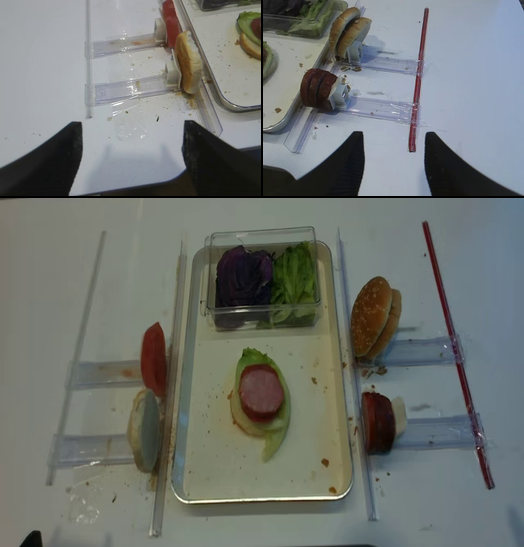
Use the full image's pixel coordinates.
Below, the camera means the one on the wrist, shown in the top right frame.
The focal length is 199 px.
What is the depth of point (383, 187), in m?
0.065
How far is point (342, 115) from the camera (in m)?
0.333
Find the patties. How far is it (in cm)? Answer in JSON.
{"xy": [317, 89], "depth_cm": 29.3}
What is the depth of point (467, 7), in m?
0.550
